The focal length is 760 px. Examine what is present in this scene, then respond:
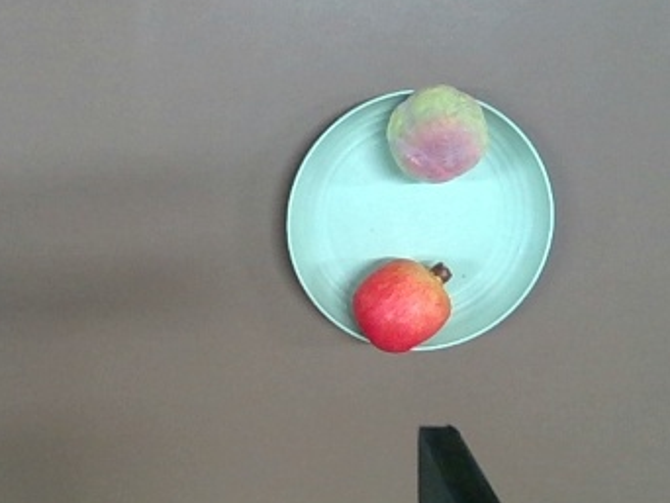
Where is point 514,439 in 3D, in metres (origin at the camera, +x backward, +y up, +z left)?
(-0.732, -0.168, -0.160)

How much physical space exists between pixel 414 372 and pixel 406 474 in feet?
0.33

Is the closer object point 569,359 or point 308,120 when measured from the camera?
point 308,120

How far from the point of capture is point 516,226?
0.67 meters

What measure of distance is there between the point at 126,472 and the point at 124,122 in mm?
322

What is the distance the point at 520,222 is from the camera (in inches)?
26.46

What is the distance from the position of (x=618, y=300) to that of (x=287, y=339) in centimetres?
29.4

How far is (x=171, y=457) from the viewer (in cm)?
70.3

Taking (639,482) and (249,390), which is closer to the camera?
(249,390)

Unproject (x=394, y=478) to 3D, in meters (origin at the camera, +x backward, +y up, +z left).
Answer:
(-0.731, -0.206, -0.052)

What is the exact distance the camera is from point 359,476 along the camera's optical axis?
72.7 cm

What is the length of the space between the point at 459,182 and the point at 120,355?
333 millimetres

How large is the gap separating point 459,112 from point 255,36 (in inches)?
7.03

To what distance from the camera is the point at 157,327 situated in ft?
2.20

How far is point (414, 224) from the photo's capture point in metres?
0.67

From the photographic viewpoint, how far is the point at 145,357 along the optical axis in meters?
0.68

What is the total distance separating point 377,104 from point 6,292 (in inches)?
14.23

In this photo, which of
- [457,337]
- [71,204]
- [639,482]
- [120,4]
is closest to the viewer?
[120,4]

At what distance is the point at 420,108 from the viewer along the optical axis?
584 mm

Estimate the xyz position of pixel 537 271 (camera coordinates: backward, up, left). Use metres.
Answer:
(-0.672, -0.015, -0.170)

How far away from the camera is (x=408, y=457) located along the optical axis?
0.73m

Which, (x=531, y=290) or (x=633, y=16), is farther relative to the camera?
(x=531, y=290)

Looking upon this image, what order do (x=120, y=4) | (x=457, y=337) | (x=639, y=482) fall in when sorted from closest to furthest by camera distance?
(x=120, y=4) → (x=457, y=337) → (x=639, y=482)
